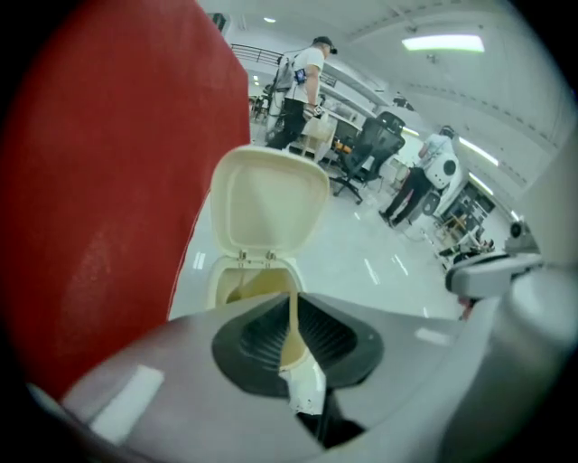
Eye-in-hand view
- Identify whichever of pixel column 358, row 249 and pixel column 367, row 226 lies farther from the camera.
- Pixel column 367, row 226.
- Identify whichever of pixel column 340, row 232 and pixel column 350, row 198 lies farther from the camera.
- Pixel column 350, row 198.
- Identify whichever of pixel column 357, row 257 and pixel column 305, row 154 lies farther from the camera.
- Pixel column 305, row 154.
- Tell me how far into the scene pixel column 361, row 235 sits, measured from the camera. (Unit: m)
- 1.40 metres.
